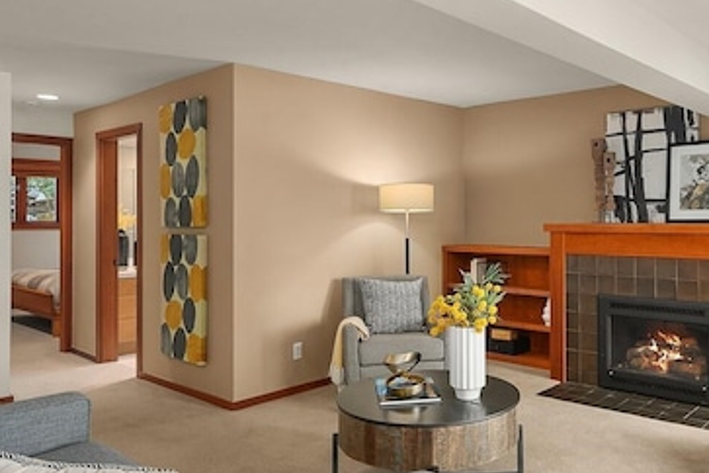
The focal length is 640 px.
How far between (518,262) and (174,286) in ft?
9.53

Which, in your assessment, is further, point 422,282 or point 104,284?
point 104,284

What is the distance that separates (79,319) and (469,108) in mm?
4295

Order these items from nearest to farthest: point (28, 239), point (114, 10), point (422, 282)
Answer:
1. point (114, 10)
2. point (422, 282)
3. point (28, 239)

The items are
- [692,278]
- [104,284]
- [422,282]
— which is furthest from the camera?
[104,284]

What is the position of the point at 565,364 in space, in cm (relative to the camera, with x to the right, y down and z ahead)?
(165, 100, 476)

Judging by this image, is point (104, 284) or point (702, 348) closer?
point (702, 348)

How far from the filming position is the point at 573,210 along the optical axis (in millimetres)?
5303

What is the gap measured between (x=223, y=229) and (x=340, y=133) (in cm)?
124

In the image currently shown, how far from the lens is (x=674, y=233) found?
13.8 feet

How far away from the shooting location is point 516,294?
5.51 metres

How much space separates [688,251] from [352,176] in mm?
2634

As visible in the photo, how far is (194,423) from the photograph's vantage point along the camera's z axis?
4.29 meters

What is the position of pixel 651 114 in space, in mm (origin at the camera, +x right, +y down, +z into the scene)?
(2301, -949, 4680)

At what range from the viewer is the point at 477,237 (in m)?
6.08

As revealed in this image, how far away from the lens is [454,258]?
602 cm

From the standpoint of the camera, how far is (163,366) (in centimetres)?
531

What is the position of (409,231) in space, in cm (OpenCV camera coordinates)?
(51, -4, 570)

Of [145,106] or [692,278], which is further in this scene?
[145,106]

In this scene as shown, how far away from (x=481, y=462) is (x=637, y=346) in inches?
94.5

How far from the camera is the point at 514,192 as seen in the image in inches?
227

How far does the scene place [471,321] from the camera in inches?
116

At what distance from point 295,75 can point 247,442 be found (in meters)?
2.61
